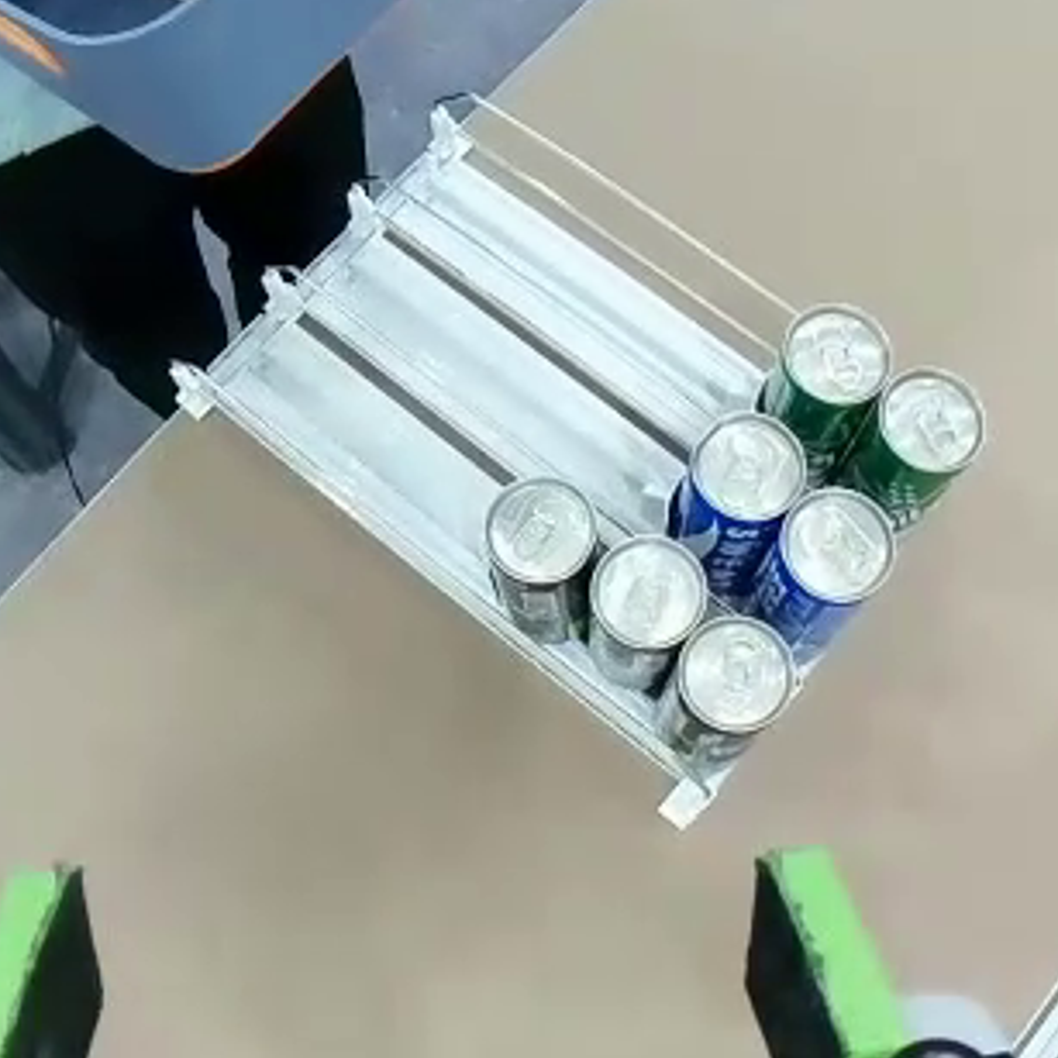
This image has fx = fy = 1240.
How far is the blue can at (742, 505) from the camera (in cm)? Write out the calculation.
Real size ~ 4.7 cm
Endpoints: (686, 477), (781, 525)
Size in the image = sqrt((781 - 686)**2 + (525 - 477)**2) = 106 px
Distance from the camera = focal length * real size / size in the image = 1240 * 4.7 / 106 = 55.0 cm
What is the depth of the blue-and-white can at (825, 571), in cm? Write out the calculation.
Real size ~ 4.5 cm
Endpoints: (781, 532), (859, 601)
Size in the image = sqrt((859 - 781)**2 + (601 - 532)**2) = 104 px
Distance from the camera = focal length * real size / size in the image = 1240 * 4.5 / 104 = 53.7 cm
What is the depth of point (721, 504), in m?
0.531
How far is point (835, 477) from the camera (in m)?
0.618
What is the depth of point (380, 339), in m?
0.726
